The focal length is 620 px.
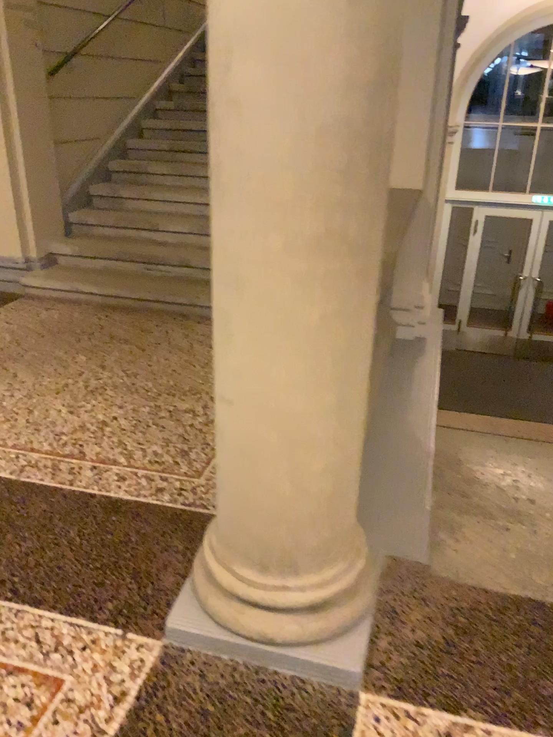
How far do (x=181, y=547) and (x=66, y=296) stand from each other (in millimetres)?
2750

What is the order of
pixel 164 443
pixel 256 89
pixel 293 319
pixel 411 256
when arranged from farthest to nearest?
pixel 411 256
pixel 164 443
pixel 293 319
pixel 256 89

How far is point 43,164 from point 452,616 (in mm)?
3853

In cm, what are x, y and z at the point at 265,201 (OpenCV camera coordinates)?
(-2, -31, 121)

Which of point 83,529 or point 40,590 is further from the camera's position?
point 83,529

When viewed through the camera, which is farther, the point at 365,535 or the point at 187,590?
the point at 365,535

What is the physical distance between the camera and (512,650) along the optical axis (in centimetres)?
167

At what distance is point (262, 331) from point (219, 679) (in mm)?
916

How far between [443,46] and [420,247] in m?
1.05

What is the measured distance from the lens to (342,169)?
1160mm

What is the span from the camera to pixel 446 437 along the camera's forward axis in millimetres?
4684

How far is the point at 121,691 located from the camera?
59.9 inches

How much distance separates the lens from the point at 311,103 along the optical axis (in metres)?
1.11

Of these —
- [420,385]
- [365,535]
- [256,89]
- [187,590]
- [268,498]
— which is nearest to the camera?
[256,89]

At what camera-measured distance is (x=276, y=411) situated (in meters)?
1.37

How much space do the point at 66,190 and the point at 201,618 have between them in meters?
3.78

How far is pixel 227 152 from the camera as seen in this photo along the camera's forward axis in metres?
1.22

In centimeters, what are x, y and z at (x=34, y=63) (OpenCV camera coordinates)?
(-158, -195, 403)

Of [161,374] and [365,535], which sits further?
[161,374]

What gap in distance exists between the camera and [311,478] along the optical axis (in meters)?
1.43

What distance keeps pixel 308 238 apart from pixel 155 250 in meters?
3.36

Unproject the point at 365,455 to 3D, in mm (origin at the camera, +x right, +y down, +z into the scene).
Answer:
(372, 389, 2533)

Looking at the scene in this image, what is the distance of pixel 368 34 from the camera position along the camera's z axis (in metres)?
1.07
